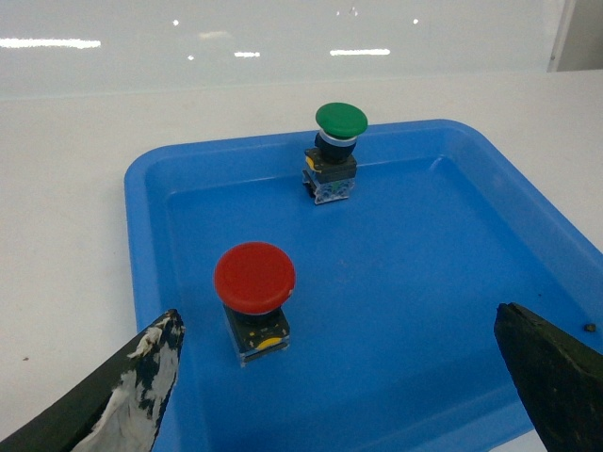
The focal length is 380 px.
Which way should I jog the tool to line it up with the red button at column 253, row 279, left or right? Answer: left
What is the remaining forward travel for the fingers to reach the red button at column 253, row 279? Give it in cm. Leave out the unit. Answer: 6.6
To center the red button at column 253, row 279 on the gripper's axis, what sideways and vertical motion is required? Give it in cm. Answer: left: 3.4 and down: 3.6
